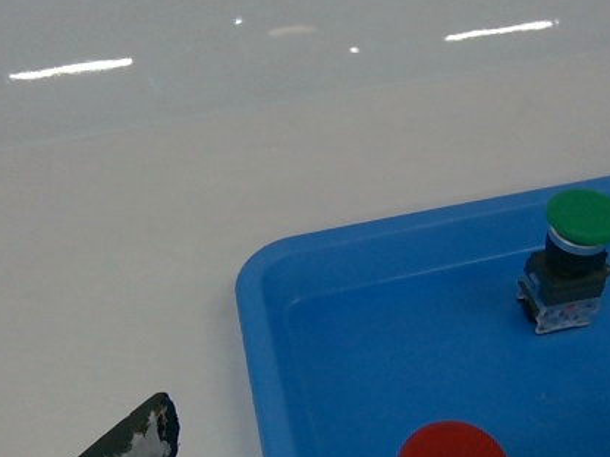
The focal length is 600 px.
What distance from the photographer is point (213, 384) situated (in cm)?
30.9

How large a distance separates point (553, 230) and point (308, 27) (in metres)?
0.322

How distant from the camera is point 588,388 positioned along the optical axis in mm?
281

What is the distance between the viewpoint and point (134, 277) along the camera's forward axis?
1.237ft

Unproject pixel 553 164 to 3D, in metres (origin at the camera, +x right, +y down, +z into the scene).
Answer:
(0.185, -0.048, 0.432)

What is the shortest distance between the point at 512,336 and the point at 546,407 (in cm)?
4.6

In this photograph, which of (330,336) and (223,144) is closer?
(330,336)

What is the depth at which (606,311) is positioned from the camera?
31.7cm

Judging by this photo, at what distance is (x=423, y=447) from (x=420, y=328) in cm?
13.5

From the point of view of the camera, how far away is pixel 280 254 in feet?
1.093

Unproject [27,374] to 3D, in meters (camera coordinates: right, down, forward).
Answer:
(-0.146, 0.078, 0.328)

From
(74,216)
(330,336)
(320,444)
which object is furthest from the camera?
(74,216)

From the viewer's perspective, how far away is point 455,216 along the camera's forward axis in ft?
1.134

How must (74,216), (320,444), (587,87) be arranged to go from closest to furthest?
(320,444)
(74,216)
(587,87)

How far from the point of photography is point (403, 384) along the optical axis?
0.966 feet

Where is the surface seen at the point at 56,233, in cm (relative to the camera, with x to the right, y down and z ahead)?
(-16.4, 0.5, 41.7)

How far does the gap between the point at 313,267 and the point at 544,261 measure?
0.414ft

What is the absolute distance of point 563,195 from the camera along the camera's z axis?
0.278 metres

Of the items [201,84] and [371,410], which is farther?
[201,84]

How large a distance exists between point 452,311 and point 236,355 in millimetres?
122

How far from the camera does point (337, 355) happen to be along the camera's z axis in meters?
0.313

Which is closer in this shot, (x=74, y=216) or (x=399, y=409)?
(x=399, y=409)

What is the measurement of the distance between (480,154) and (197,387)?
0.897 feet
